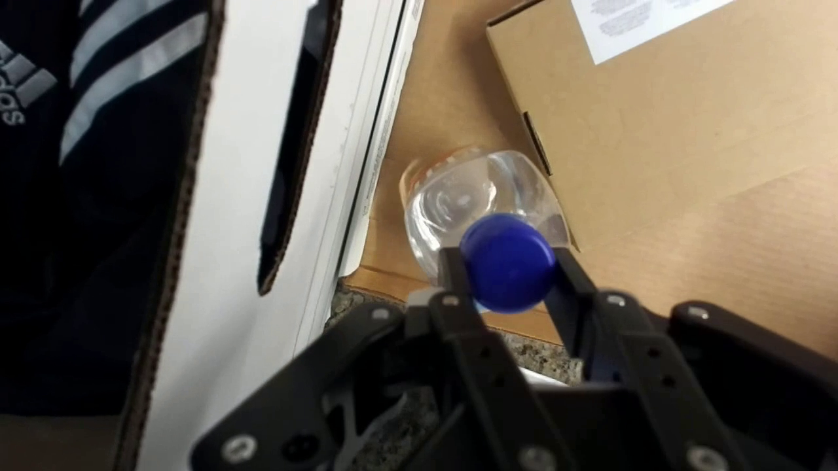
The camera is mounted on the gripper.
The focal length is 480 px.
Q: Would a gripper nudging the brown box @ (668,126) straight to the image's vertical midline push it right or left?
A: Left.
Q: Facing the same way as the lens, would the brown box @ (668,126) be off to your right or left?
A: Right.
